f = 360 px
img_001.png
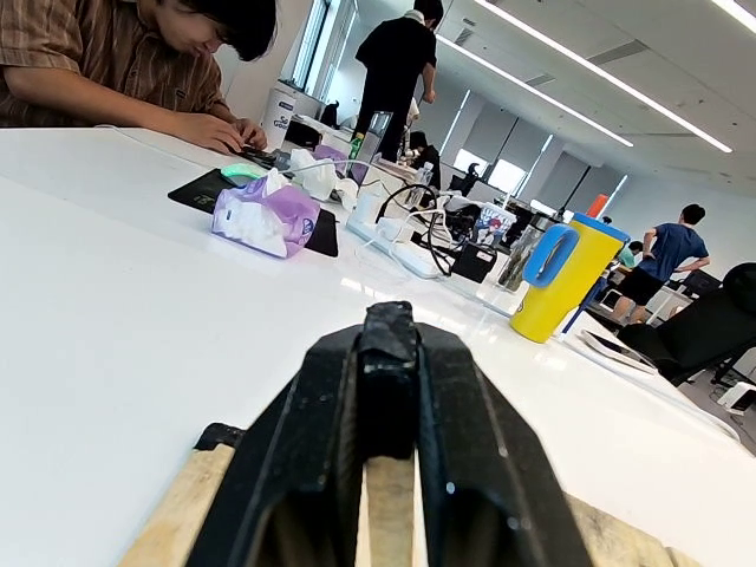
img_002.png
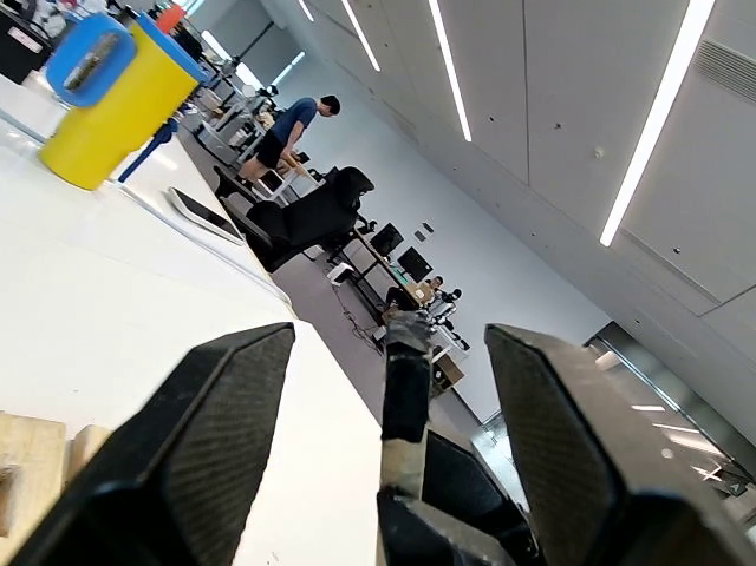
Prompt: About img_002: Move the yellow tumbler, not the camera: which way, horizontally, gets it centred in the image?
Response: right

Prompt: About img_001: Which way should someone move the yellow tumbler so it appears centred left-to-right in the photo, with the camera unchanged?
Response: left

